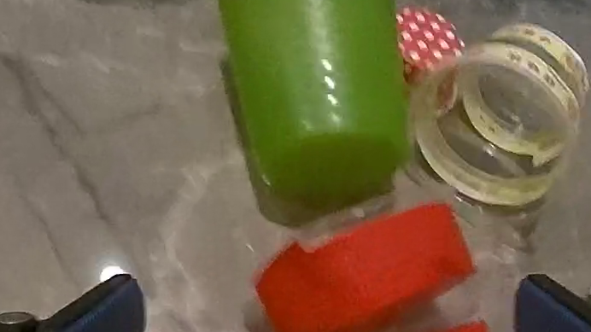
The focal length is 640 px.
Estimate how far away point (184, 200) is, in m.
0.243
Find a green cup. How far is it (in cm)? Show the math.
Pixel: (307, 10)
Opposite edges: (234, 87), (399, 59)
Span in the image = sqrt((399 - 234)^2 + (87 - 59)^2) = 167 px
Physical span: about 6.3 cm
Distance = focal length * physical span / span in the image = 640 * 6.3 / 167 = 24.1 cm
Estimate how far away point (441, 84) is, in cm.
25.0
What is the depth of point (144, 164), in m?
0.247
